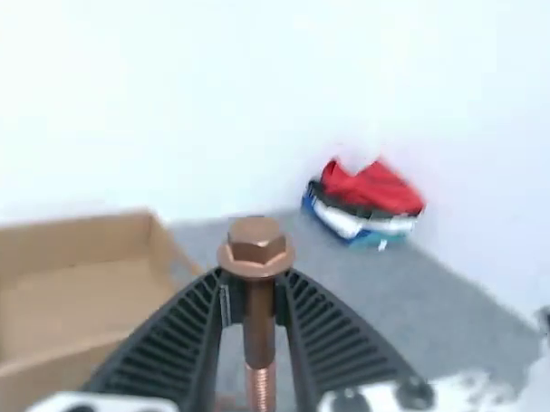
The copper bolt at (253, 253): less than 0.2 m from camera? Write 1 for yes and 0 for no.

1

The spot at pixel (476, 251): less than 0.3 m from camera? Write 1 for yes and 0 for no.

0

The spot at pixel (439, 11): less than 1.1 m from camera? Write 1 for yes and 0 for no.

1

